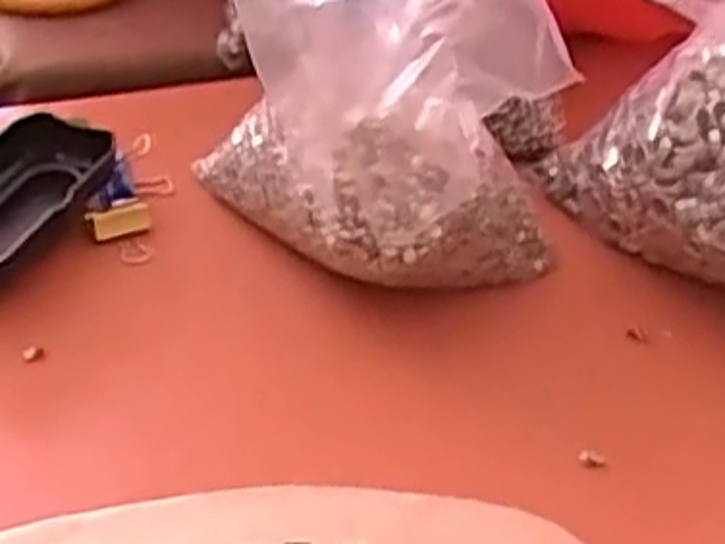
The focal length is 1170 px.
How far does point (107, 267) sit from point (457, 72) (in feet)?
0.606

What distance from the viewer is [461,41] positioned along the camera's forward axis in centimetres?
44.7

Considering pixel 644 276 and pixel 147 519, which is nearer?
pixel 147 519

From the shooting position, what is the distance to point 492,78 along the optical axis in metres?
0.467

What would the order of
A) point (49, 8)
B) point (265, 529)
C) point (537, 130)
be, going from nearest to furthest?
point (265, 529), point (537, 130), point (49, 8)

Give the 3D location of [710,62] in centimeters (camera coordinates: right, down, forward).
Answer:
(14.1, -8.4, 49.2)

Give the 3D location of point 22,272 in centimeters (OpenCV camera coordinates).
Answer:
(-14.6, 0.0, 49.6)

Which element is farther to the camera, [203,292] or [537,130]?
[537,130]

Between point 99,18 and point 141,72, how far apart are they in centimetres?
3.9

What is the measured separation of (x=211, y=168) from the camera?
571mm

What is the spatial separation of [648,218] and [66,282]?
25.2 centimetres

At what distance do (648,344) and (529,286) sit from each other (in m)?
0.058

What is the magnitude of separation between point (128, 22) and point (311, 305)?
26.3cm

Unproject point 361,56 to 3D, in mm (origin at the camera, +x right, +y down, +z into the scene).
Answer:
(-1, -87, 483)

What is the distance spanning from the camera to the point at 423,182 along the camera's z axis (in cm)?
47.0

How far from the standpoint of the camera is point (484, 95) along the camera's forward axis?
0.471m

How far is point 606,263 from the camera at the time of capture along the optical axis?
0.543 meters

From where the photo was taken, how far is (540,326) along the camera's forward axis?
19.81 inches

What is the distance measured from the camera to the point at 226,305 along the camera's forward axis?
20.65 inches

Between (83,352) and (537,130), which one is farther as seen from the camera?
(537,130)

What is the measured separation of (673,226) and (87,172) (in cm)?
26.6

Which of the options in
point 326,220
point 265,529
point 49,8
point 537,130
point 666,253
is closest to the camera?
point 265,529

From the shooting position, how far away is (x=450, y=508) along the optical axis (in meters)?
0.410
